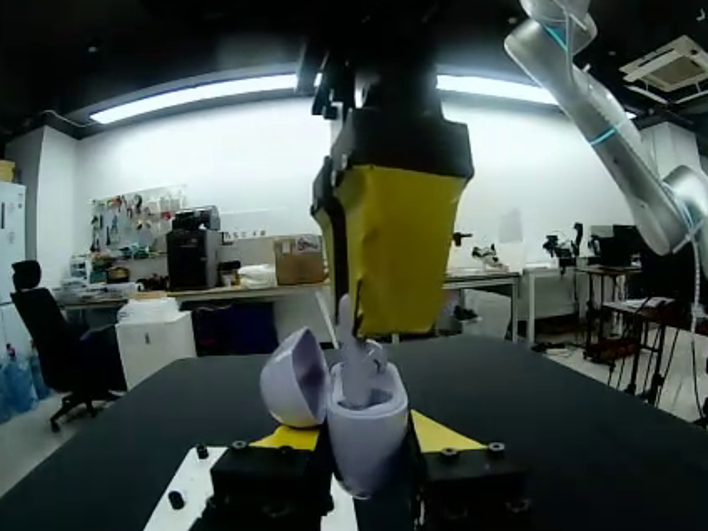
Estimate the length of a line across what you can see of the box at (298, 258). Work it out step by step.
Real size ≈ 33.0 cm
Opposite edges: (297, 236), (301, 282)
Size in the image = sqrt((301 - 297)^2 + (282 - 236)^2) = 46 px
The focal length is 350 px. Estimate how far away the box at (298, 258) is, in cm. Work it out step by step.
Depth = focal length * real size / size in the image = 350 * 33.0 / 46 = 251.1 cm
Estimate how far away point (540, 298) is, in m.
3.343
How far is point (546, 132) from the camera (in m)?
3.271
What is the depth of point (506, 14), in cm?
246.0
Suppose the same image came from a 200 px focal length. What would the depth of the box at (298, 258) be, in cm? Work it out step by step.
Depth = focal length * real size / size in the image = 200 * 33.0 / 46 = 143.5 cm
